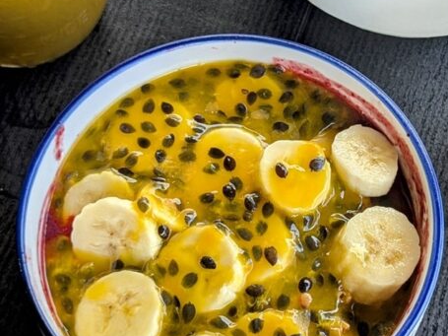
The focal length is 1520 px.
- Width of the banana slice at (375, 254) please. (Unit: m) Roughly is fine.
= 0.03
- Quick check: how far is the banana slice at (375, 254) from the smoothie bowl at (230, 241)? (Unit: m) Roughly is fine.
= 0.05
